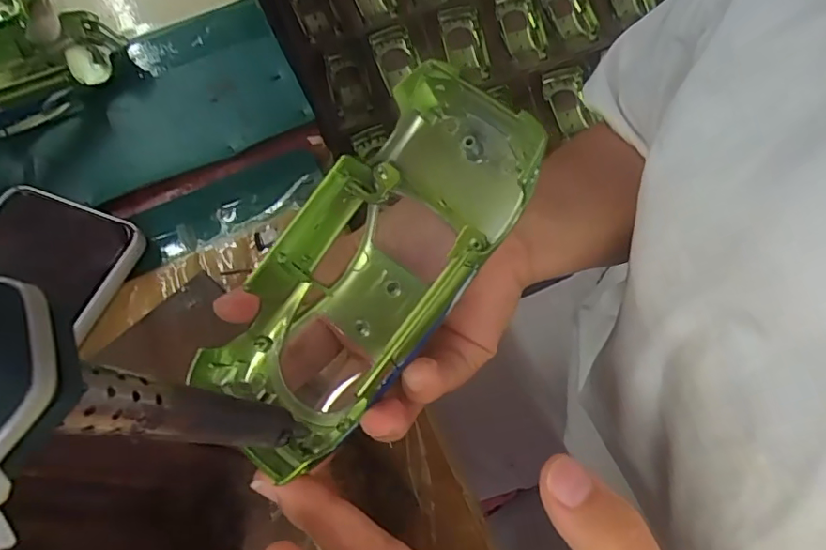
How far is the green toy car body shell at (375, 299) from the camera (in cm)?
17.9
